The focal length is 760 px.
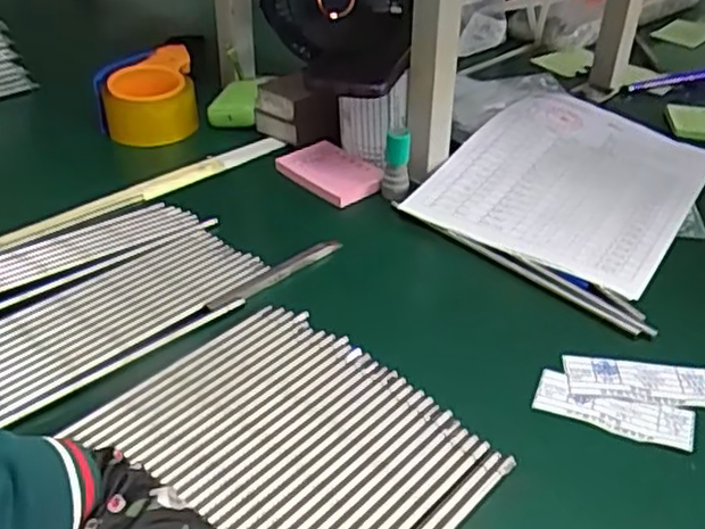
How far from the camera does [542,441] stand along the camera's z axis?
468 millimetres

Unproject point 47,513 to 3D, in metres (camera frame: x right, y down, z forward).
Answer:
(-0.108, 0.088, 0.264)

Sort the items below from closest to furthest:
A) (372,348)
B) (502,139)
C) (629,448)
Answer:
(629,448)
(372,348)
(502,139)

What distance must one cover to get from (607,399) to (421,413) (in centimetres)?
12.6

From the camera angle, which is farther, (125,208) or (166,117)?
(166,117)

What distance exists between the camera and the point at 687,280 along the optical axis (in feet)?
2.007

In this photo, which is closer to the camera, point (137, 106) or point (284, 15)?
point (137, 106)

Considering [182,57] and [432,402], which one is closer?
[432,402]

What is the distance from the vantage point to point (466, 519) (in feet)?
1.376

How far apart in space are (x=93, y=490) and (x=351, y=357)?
262mm

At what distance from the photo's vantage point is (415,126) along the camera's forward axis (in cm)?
69.9

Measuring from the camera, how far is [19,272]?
58.6 centimetres

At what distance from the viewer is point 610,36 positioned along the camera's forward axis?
86.9 cm

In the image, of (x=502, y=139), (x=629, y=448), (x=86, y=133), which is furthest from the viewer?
(x=86, y=133)

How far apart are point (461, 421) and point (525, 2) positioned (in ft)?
2.452

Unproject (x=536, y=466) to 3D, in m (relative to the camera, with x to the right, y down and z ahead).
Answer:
(0.109, 0.120, 0.450)

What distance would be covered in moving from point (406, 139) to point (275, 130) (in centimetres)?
16.7

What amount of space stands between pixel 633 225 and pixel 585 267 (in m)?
0.082

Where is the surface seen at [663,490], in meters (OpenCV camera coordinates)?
(0.180, 0.131, 0.439)

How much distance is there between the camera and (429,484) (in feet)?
1.441

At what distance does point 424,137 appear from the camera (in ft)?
2.294

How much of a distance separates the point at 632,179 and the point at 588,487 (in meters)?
0.377

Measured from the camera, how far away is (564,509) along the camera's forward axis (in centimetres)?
42.6
